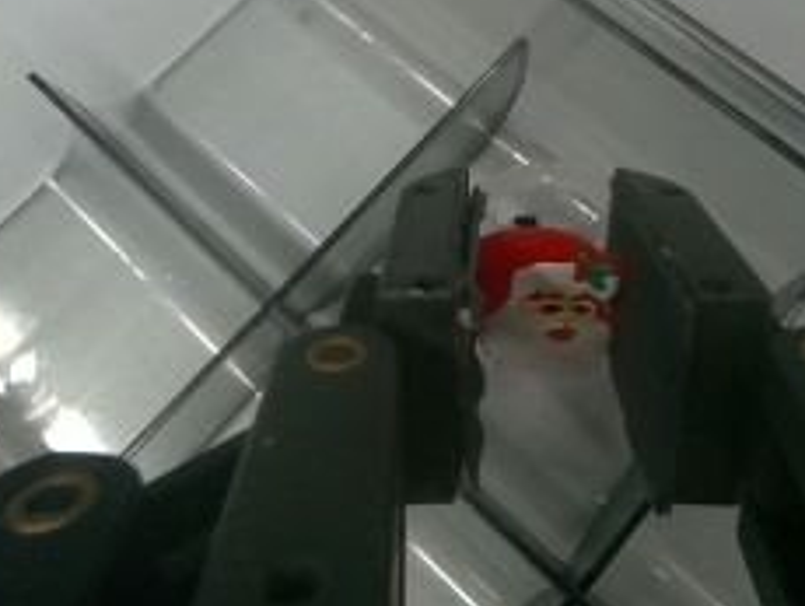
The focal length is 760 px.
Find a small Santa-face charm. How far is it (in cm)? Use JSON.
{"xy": [544, 274], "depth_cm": 7.8}
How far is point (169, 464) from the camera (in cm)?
12.8
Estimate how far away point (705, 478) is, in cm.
7.7
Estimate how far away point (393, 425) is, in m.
0.061
